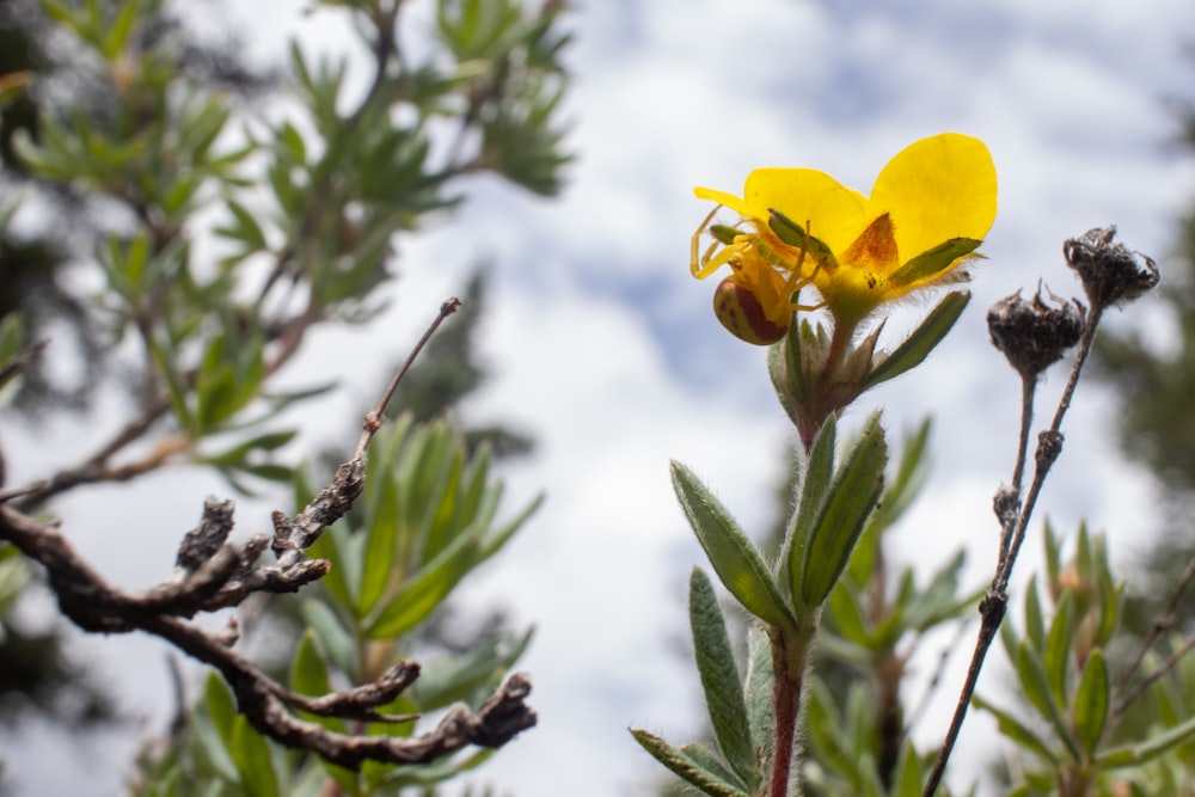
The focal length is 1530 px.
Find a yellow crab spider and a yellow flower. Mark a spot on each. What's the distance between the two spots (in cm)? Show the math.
Yellow crab spider: at (751, 282), depth ≈ 11.7 cm
Yellow flower: at (847, 235), depth ≈ 11.7 cm
Offset across the image ≈ 0.8 cm
Depth offset = 11.7 − 11.7 = 0.0 cm
Distance = √(offset across the image² + depth offset²) = √(0.8² + 0.0²) = 0.8 cm
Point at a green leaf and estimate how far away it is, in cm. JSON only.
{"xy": [719, 678], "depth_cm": 11.5}
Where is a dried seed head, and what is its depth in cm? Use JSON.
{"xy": [1034, 330], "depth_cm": 11.6}
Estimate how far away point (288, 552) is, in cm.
9.8
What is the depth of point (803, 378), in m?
0.118
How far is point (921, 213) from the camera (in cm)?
11.6
